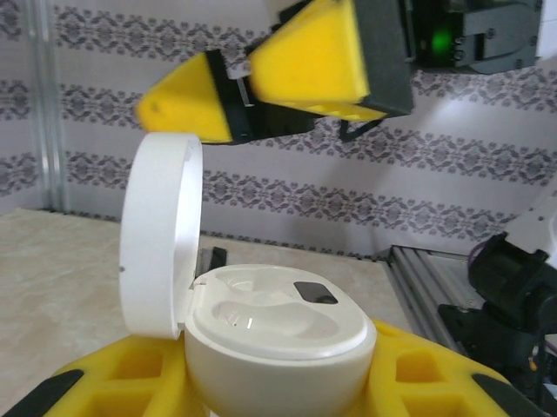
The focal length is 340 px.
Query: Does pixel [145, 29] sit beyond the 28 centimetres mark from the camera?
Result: Yes
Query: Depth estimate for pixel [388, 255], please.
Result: About 72.3 centimetres
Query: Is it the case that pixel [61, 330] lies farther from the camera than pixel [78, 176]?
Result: No
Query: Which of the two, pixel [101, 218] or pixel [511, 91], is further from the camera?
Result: Pixel [101, 218]
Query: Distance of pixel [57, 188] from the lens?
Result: About 72.0 centimetres
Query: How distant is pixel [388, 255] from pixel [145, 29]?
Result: About 64.6 centimetres
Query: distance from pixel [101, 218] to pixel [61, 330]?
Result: About 41.8 centimetres
